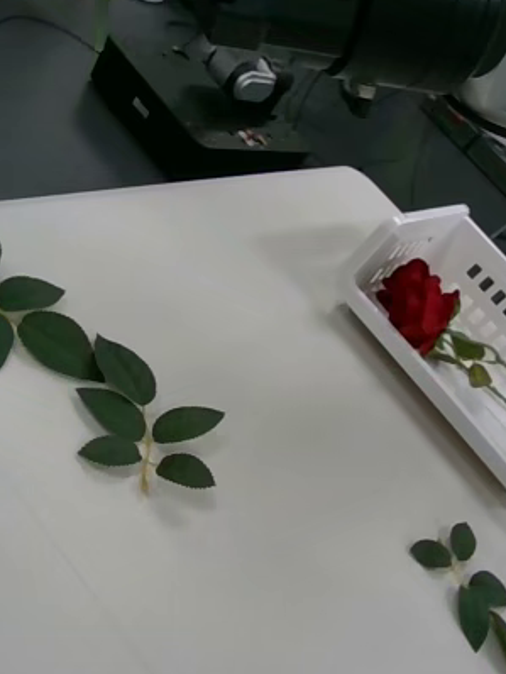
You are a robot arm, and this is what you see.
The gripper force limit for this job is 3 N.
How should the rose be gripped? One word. Gently
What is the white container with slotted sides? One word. Basket
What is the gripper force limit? The gripper force limit is 3 N.
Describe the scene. A white table holds several sprigs of dark green leaves, with a white plastic basket at the right edge. Inside the basket is a red rose with a green stem. Dark equipment and a dark floor are visible behind the table.
Who's closer to the camera, the red flowers located at (415, 300) or point (329, 34)? point (329, 34)
